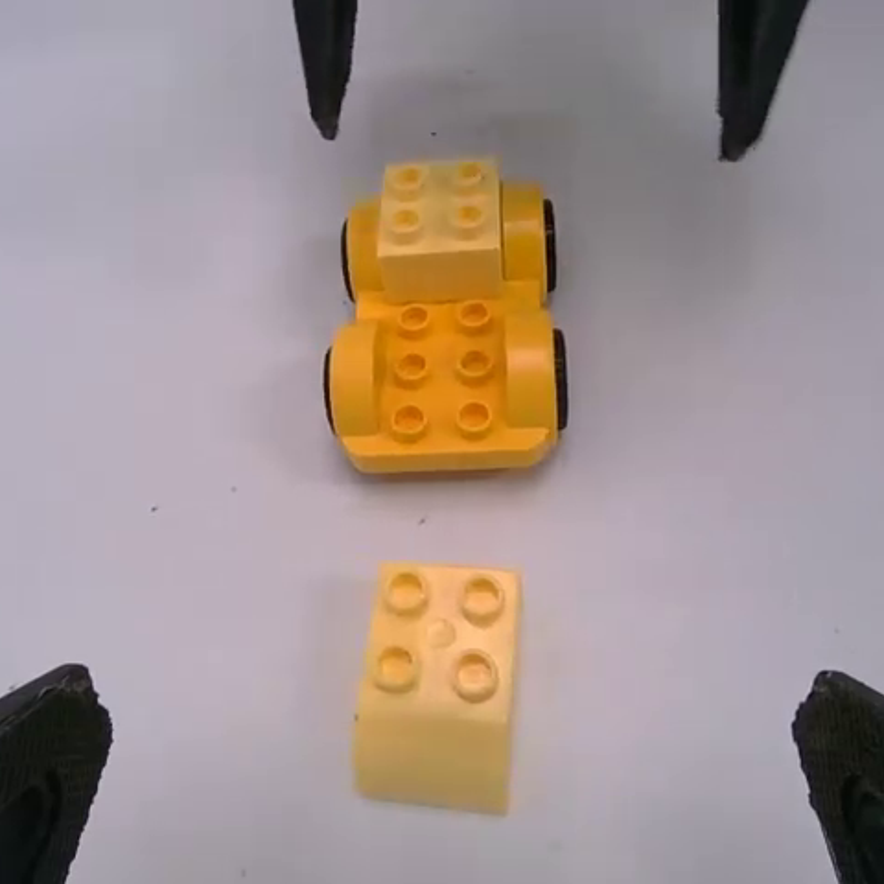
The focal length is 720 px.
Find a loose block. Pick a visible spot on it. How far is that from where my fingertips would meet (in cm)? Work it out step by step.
Where the fingertips would meet: at (448, 709), depth ≈ 9.5 cm
Loose block: at (437, 728), depth ≈ 14.5 cm
Forward = object depth − fingertip depth = 14.5 − 9.5 = 5.0 cm
Right of the fingertips ≈ -0.2 cm
Down from the fingertips ≈ 2.2 cm
Total distance = √(forward² + right² + down²) = √(5.0² + (-0.2)² + 2.2²) = 5.5 cm
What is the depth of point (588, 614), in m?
0.172
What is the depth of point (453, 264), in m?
0.186
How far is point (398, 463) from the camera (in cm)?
18.1
